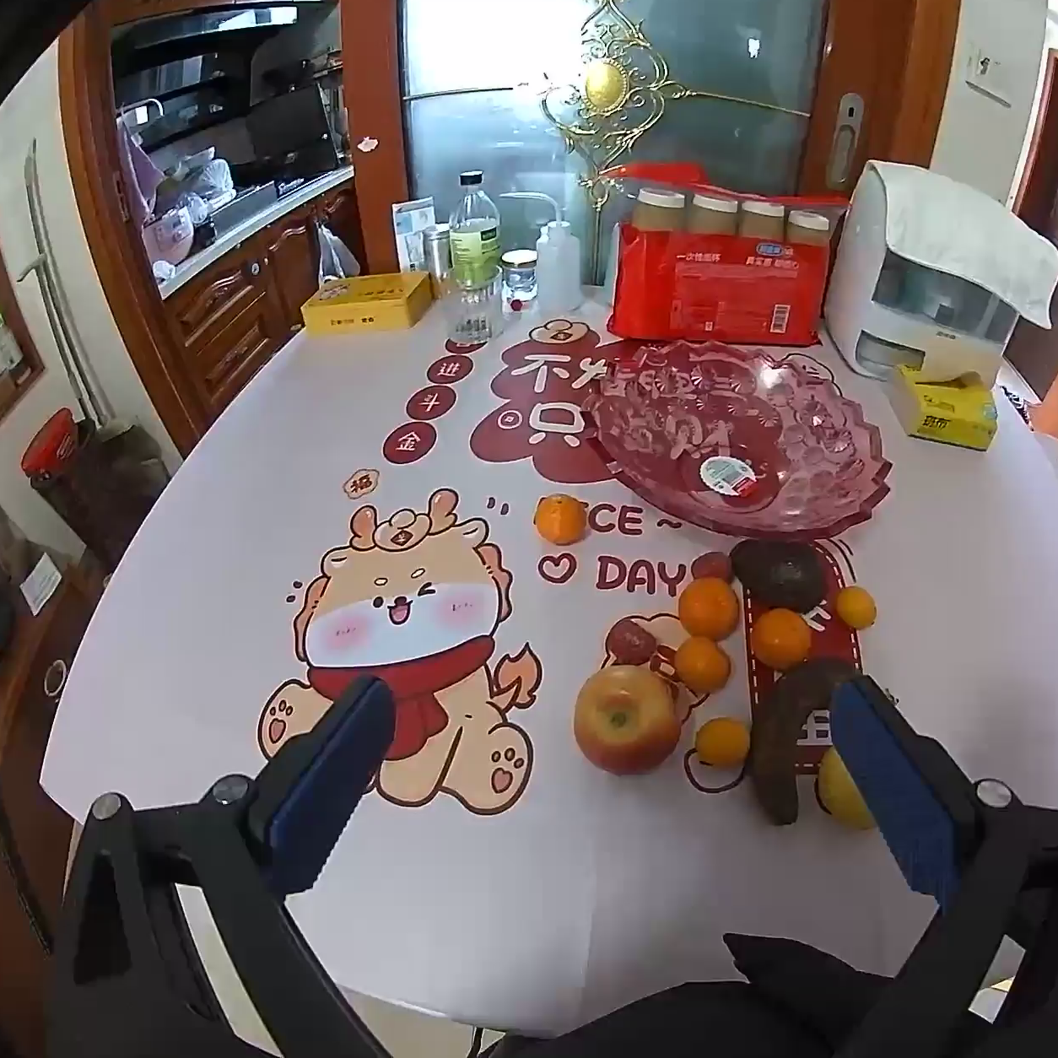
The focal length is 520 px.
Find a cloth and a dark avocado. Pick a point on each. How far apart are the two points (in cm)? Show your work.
Cloth: at (964, 229), depth ~ 43.0 cm
Dark avocado: at (780, 574), depth ~ 36.4 cm
Offset in the image plane ~ 49.8 cm
Depth offset = 43.0 - 36.4 = 6.6 cm
Straight-line distance = sqrt(offset in the image plane**2 + depth offset**2) = sqrt(49.8**2 + 6.6**2) = 50.2 cm
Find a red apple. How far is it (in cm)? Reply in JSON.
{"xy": [628, 721], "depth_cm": 28.4}
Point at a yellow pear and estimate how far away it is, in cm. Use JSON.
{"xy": [843, 793], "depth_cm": 26.4}
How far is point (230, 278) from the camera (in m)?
1.130
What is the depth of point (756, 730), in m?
0.311
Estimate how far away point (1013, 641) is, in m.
0.376
